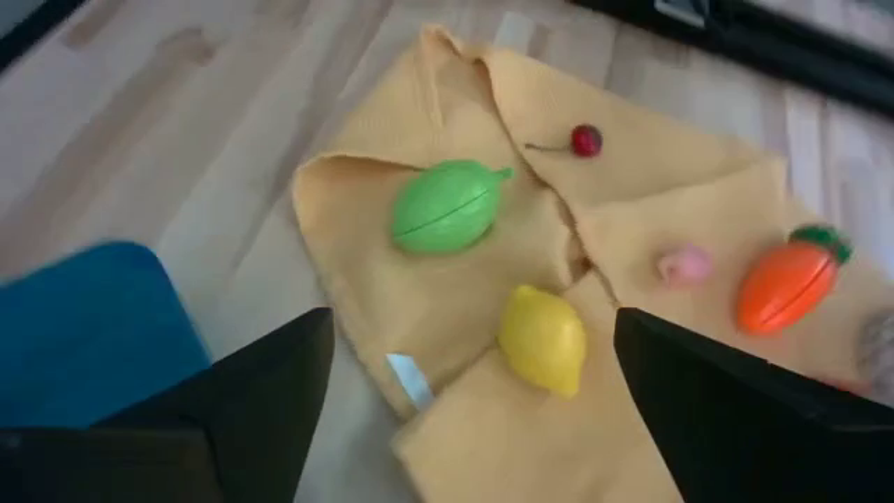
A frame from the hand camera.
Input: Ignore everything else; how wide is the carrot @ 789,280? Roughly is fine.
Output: Around 4 centimetres across.
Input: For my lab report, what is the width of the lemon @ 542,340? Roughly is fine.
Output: roughly 5 centimetres
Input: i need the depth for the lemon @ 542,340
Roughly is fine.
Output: I'd say 22 centimetres.
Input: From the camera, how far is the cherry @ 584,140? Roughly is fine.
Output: Somewhere near 32 centimetres.
